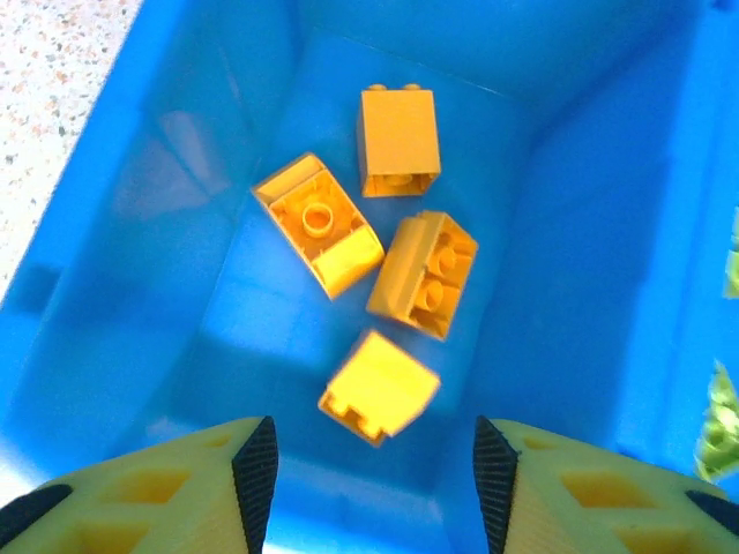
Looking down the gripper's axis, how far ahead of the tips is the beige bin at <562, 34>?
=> Not in the image
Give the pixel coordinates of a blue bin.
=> <577, 231>
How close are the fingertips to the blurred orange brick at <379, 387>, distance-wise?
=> 7.4 centimeters
